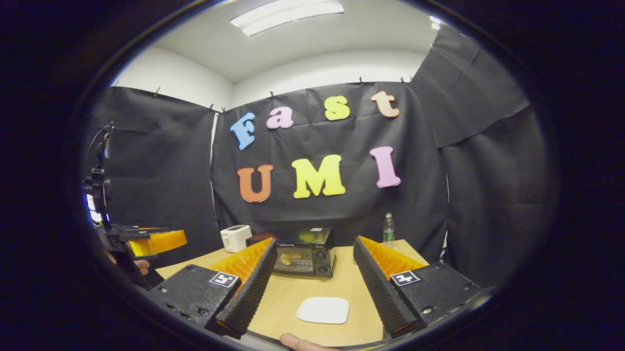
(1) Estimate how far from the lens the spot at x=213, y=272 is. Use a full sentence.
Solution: The depth of the spot at x=213, y=272 is 2.6 in.
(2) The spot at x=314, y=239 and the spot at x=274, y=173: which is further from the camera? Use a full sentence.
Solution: Between the spot at x=274, y=173 and the spot at x=314, y=239, the one that lies farther from the camera is the spot at x=274, y=173.
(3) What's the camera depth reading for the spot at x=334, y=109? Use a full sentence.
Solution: From the lens, the spot at x=334, y=109 is about 46.1 in away.
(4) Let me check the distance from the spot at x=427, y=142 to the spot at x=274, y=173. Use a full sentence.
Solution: The distance from the spot at x=427, y=142 to the spot at x=274, y=173 is 46.3 in.
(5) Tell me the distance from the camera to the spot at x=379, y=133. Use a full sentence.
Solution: Relative to the camera, the spot at x=379, y=133 sits at a depth of 40.4 in.
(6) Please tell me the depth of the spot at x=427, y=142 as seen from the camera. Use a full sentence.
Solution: The distance from the camera to the spot at x=427, y=142 comes out to 34.2 in.
